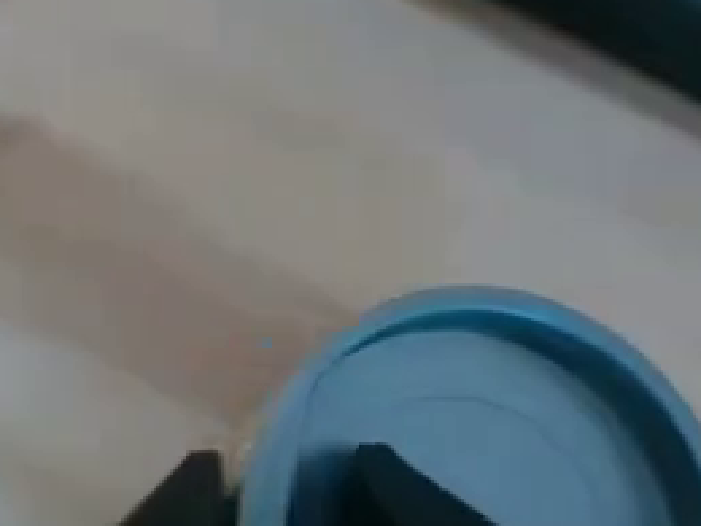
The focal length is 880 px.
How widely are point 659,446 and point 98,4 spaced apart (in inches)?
4.60

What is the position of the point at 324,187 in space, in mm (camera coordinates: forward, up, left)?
(158, 13, 5)

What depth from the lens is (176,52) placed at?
0.519 feet

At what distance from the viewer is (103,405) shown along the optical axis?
13.0 cm

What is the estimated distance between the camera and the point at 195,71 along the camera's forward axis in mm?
158

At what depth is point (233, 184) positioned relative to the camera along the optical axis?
5.99 inches

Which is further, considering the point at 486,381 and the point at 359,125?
the point at 359,125

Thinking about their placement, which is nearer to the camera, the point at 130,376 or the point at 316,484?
the point at 316,484

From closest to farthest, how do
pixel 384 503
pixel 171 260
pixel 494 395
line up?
1. pixel 384 503
2. pixel 494 395
3. pixel 171 260

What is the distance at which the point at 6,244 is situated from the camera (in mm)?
134

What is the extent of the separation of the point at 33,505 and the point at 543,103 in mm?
122

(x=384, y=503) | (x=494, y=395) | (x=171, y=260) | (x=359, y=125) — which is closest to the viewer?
(x=384, y=503)

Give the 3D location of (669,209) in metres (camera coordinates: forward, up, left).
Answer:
(0.183, 0.010, -0.060)

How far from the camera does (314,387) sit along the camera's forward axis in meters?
0.105

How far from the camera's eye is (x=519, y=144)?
0.577 ft

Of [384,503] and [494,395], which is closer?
[384,503]

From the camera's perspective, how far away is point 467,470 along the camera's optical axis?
0.113 meters

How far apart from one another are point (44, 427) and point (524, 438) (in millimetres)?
69

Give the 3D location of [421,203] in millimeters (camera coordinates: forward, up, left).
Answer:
(164, 10, -12)

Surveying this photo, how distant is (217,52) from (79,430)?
0.242 ft

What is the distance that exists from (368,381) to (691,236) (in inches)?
3.78

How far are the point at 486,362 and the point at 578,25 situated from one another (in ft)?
0.308

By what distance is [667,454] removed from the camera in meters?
0.125
